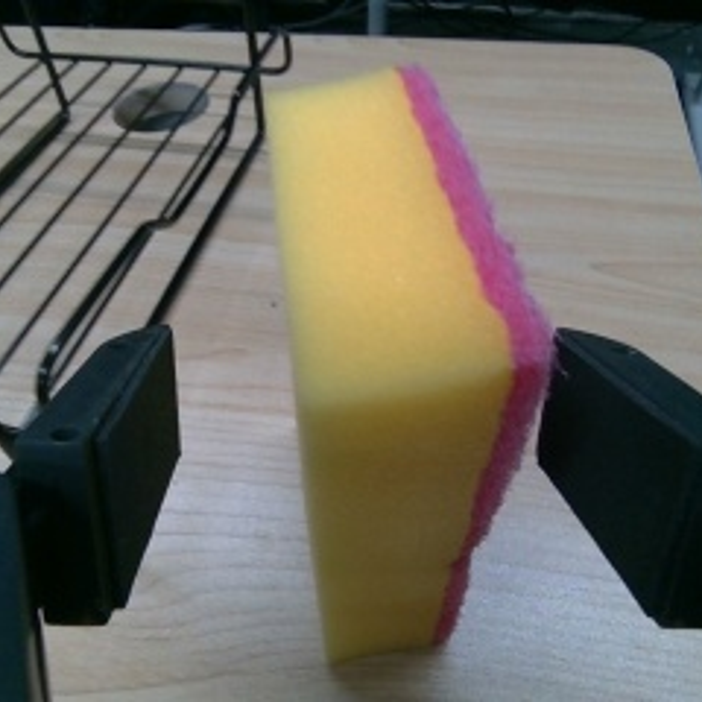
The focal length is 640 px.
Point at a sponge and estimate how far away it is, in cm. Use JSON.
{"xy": [419, 329], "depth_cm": 7.3}
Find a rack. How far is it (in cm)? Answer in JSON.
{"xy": [118, 138], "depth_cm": 31.0}
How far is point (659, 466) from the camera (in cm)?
7.3
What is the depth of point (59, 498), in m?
0.07
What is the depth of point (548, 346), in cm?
7.2
